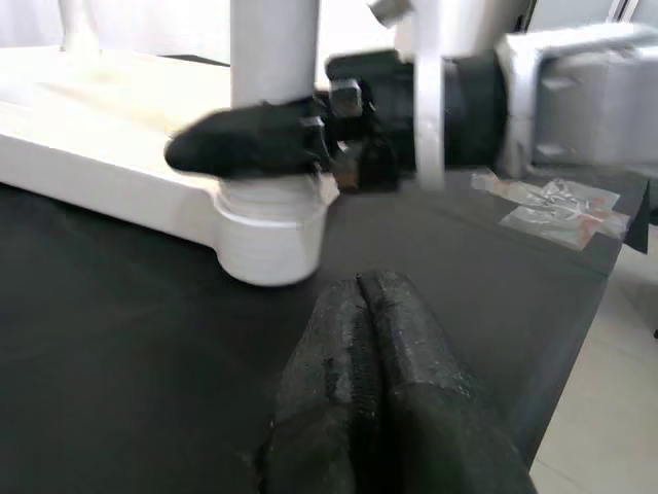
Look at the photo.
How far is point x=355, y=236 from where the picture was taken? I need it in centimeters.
31.1

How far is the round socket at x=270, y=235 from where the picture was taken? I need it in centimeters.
22.3

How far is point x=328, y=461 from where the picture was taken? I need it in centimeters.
6.1

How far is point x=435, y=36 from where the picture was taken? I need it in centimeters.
15.3

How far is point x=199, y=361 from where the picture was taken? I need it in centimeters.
19.5

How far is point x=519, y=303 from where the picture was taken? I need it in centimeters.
26.1

